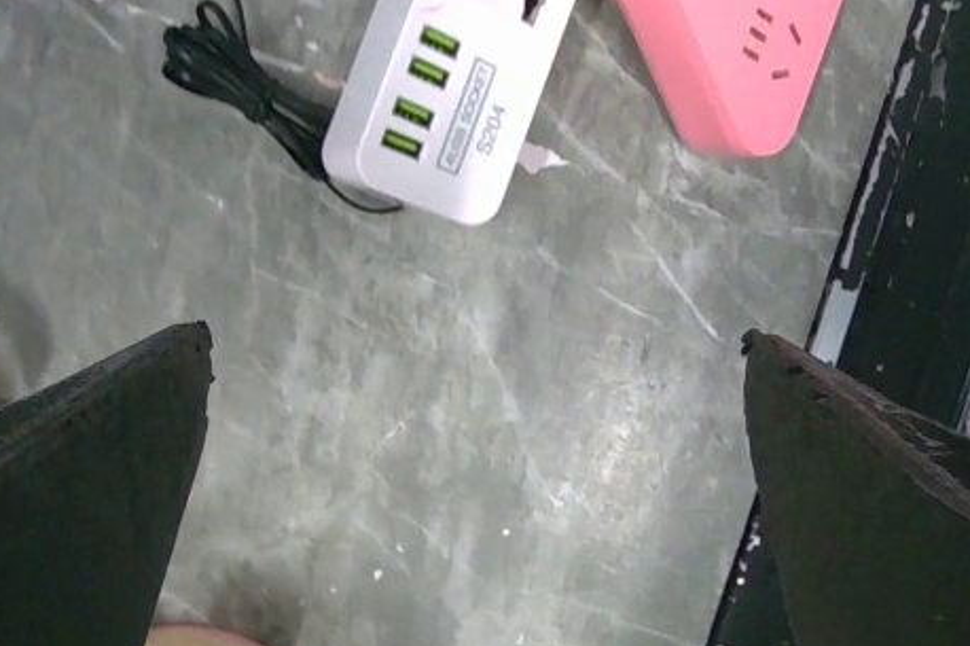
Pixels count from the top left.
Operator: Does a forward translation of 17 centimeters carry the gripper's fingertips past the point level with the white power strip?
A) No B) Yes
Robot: B)
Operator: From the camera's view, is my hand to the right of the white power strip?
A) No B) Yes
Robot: B)
